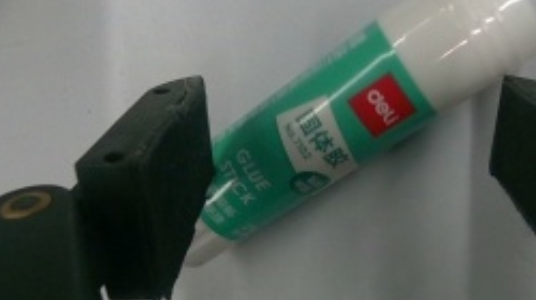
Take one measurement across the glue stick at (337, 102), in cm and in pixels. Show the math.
Real span ≈ 2.3 cm
Opposite edges: (312, 66), (374, 156)
Apparent span = √((374 - 312)² + (156 - 66)²) = 109 px
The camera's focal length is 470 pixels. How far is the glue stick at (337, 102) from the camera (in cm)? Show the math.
Depth = focal length × real span / apparent span = 470 × 2.3 / 109 = 9.9 cm
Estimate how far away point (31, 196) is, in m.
0.068
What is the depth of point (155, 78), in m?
0.134
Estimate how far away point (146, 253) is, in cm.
7.0
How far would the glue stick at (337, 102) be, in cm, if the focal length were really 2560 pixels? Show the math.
Depth = focal length × real span / apparent span = 2560 × 2.3 / 109 = 54.0 cm
